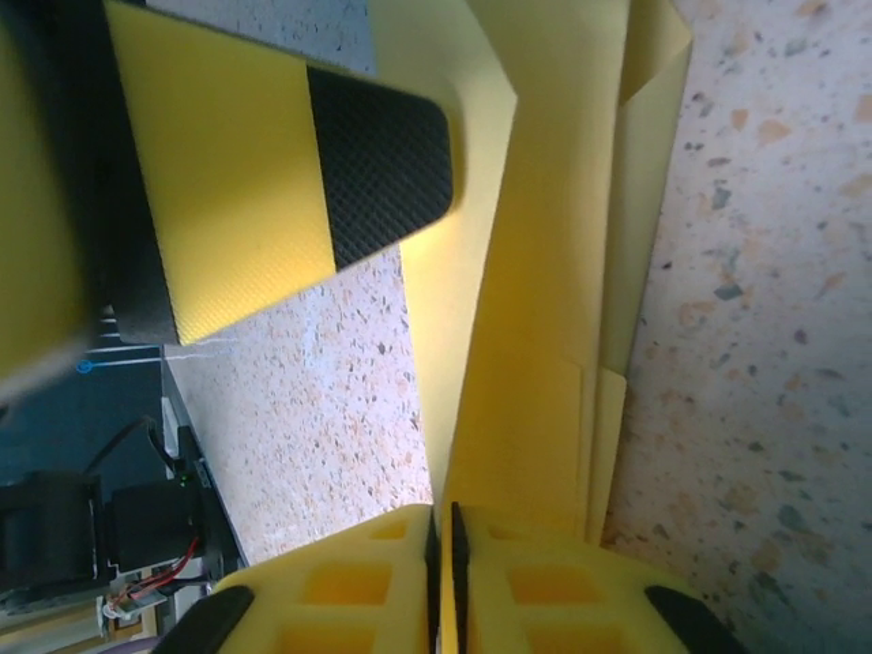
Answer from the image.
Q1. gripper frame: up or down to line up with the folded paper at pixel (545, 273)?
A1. up

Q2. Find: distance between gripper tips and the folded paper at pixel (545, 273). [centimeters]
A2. 4.7 centimeters

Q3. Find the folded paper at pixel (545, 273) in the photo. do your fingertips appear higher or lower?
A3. lower

